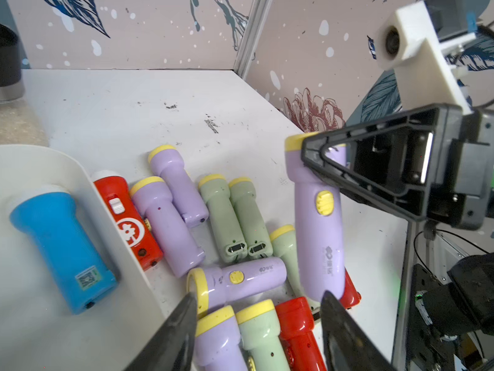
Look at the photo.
### After a quarter turn clockwise, is the lilac plastic flashlight at pixel x=317, y=200 below or above the red flashlight at pixel x=109, y=182?
below

### For someone standing opposite the camera and facing it, is the lilac plastic flashlight at pixel x=317, y=200 to their right or left of the red flashlight at pixel x=109, y=182?
left

### In 'the lilac plastic flashlight at pixel x=317, y=200 is ___ the camera than the red flashlight at pixel x=109, y=182', which phrase, closer to or farther from, would make the sentence right?
closer to

